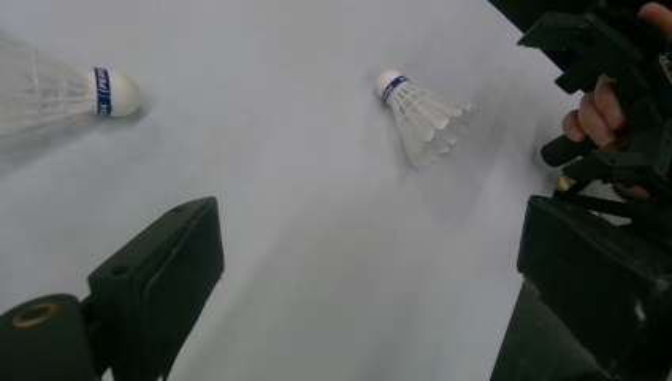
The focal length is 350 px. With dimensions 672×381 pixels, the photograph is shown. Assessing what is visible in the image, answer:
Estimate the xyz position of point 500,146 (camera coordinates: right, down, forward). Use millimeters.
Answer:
(155, -42, 325)

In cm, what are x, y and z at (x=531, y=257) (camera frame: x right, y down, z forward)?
(5.1, 1.8, 9.0)

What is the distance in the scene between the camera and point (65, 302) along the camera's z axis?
61 millimetres

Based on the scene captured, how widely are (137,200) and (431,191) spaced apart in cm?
20.8

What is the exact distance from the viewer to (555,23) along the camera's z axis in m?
0.221

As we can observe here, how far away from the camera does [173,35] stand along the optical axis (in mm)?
238

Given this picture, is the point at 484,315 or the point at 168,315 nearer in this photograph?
the point at 168,315

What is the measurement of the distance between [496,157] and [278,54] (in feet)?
0.703

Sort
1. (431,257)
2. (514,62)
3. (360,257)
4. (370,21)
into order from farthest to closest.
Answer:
(514,62) → (370,21) → (431,257) → (360,257)

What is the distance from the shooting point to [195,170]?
0.700 ft

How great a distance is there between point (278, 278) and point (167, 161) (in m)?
0.099

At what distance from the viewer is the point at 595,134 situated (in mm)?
258

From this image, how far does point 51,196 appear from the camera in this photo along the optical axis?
18.1 centimetres

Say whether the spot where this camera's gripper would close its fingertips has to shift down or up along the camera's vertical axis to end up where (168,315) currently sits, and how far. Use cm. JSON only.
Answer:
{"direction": "down", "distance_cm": 1.7}

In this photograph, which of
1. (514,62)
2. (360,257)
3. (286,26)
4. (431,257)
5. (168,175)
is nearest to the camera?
(168,175)

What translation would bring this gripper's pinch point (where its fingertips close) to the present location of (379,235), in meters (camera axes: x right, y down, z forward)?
(0.021, 0.025, 0.134)

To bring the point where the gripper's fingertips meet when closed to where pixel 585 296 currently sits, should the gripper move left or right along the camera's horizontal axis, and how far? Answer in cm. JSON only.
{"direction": "right", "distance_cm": 4.3}

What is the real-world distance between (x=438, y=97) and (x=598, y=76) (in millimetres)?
122

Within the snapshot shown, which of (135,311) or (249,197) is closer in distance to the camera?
(135,311)

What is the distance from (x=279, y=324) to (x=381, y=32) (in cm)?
26.4

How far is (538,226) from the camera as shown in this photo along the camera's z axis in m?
0.087

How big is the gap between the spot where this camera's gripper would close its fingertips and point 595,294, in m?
0.063

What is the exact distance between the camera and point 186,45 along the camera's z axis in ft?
0.787

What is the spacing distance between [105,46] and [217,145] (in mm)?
94

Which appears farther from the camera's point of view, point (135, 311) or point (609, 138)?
point (609, 138)

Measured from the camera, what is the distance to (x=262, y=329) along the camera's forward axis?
0.198 metres

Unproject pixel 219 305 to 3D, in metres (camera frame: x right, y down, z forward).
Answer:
(-0.066, 0.065, 0.194)
